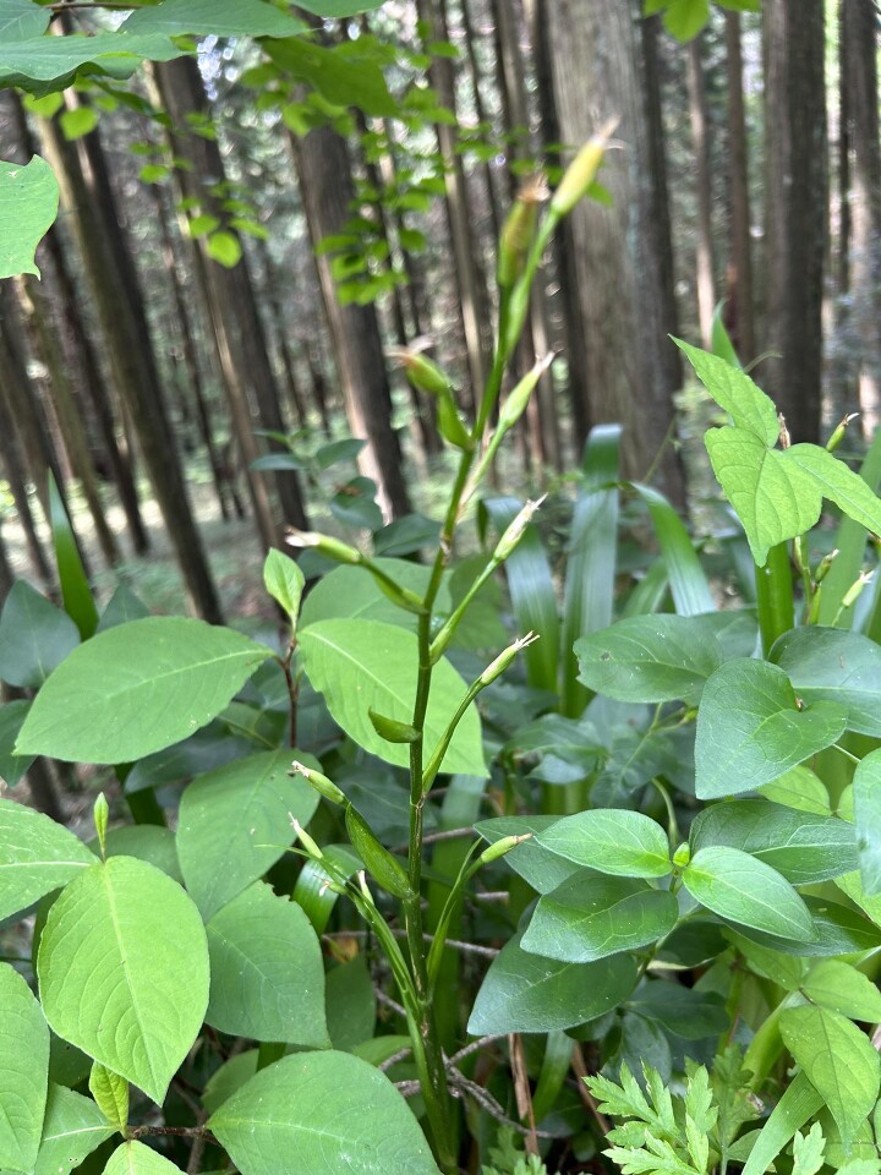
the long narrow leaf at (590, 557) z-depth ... 0.577 m
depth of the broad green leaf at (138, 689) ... 0.364 m
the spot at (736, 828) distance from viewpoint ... 0.306 m
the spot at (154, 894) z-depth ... 0.310 m
